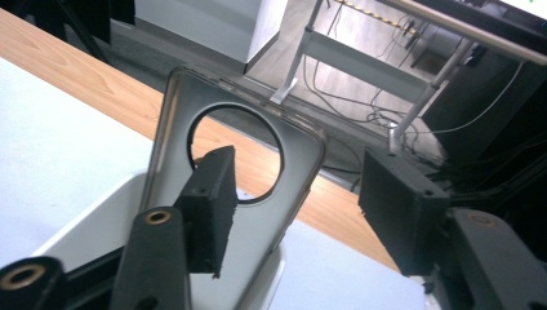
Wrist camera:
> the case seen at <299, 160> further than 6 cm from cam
yes
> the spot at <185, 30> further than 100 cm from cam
yes
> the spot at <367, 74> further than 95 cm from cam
yes
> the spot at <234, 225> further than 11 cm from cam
yes
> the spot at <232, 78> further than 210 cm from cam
no
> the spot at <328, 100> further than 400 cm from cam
no
